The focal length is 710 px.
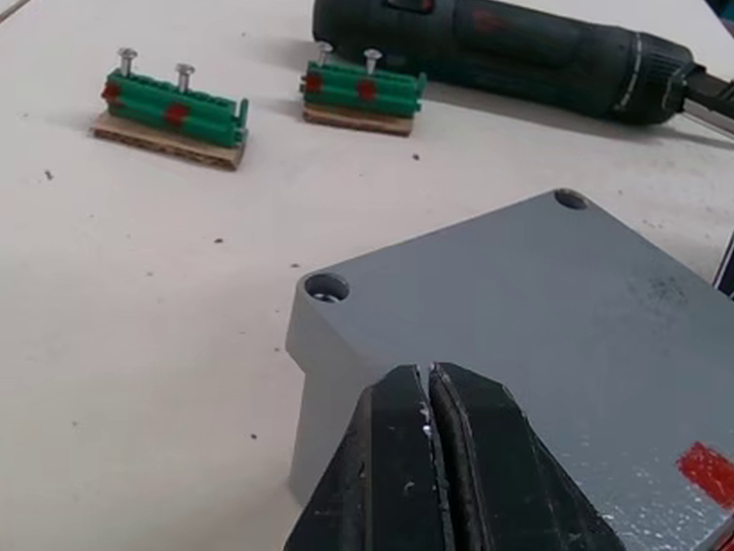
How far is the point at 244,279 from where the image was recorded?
0.195 meters

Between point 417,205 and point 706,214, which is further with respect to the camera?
point 706,214

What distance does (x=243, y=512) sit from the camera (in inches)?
5.55

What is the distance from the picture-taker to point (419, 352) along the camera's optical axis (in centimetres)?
11.5

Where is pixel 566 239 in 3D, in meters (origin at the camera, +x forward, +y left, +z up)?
(0.148, -0.041, 0.007)

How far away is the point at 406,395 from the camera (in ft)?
0.285

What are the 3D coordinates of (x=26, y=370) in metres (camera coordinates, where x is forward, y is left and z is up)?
(0.156, 0.076, -0.021)

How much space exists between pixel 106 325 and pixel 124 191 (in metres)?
0.059

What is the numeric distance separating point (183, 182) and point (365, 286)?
12.0cm

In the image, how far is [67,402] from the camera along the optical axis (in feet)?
0.498

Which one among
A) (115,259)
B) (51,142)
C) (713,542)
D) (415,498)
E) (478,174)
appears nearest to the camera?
(415,498)

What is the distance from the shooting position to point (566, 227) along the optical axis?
0.151 m

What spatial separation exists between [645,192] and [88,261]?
0.212 metres

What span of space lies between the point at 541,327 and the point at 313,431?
0.045m

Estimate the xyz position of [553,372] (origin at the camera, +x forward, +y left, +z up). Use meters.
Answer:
(0.118, -0.031, -0.016)

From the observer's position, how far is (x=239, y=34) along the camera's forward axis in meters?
0.320

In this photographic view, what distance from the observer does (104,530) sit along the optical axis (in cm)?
13.1

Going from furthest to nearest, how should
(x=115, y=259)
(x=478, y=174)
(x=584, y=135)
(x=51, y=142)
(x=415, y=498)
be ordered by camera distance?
(x=584, y=135) → (x=478, y=174) → (x=51, y=142) → (x=115, y=259) → (x=415, y=498)

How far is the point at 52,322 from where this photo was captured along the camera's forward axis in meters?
0.168

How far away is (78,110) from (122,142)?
0.082 feet

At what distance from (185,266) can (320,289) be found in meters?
0.081

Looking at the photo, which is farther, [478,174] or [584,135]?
[584,135]
